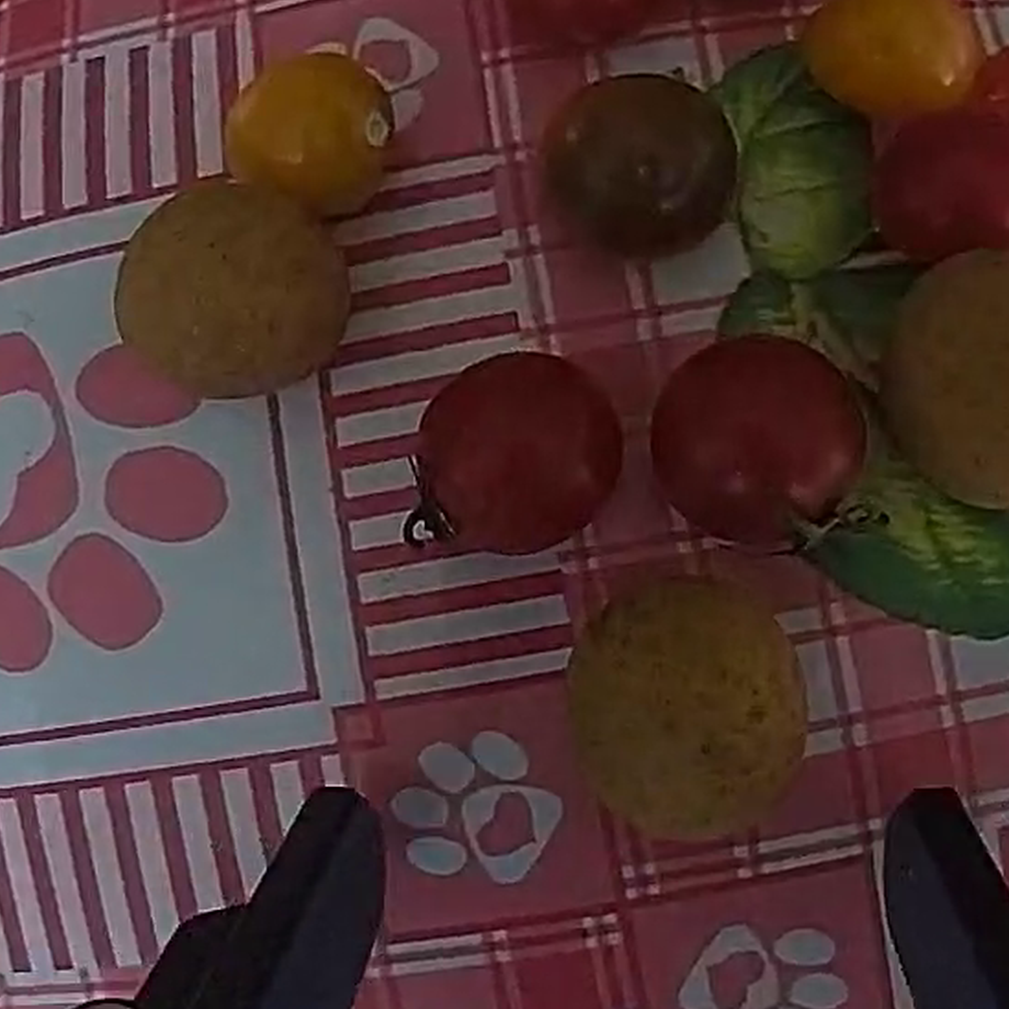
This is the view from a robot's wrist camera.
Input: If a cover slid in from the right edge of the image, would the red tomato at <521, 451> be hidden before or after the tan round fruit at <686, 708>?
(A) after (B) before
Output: A
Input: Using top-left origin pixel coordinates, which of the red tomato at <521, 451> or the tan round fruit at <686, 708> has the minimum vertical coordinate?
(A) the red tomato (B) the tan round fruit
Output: A
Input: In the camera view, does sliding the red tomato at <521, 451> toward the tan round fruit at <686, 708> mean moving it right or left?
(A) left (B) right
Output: B
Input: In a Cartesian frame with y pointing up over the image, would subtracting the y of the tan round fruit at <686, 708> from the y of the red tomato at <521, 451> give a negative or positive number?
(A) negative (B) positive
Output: B
